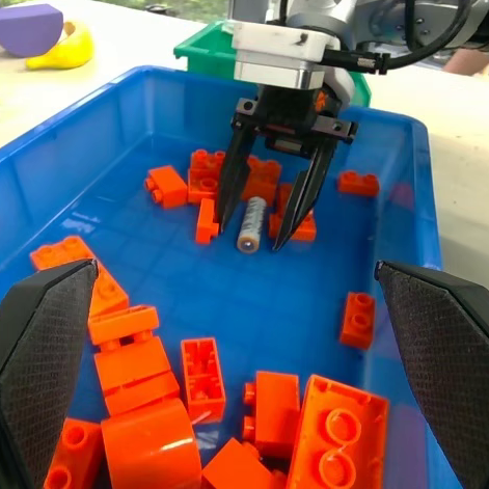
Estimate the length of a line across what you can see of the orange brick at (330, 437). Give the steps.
True size ≈ 3.1 cm
Endpoints: (298, 431), (384, 448)
Apparent size = √((384 - 298)² + (448 - 431)²) = 88 px
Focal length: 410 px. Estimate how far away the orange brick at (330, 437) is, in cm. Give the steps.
Distance = focal length × true size / apparent size = 410 × 3.1 / 88 = 14.4 cm
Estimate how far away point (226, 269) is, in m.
0.249
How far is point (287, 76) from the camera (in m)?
0.203
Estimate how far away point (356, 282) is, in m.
0.246
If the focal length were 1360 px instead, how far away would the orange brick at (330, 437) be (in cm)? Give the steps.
Distance = focal length × true size / apparent size = 1360 × 3.1 / 88 = 47.9 cm
